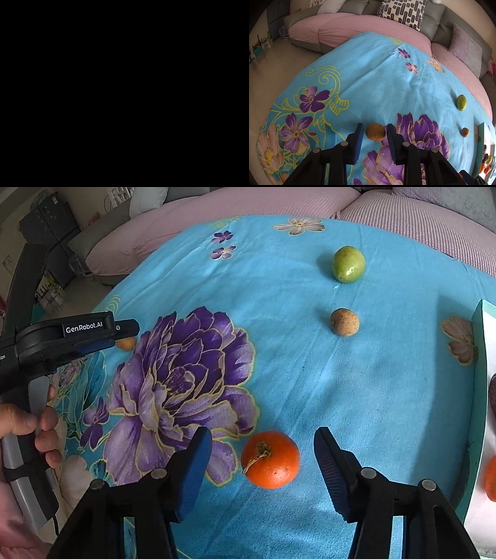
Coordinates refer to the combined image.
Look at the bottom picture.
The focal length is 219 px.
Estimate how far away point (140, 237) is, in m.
0.648
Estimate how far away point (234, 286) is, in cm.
23.3
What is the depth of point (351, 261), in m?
0.188
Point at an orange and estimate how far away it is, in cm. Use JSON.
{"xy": [270, 459], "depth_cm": 11.0}
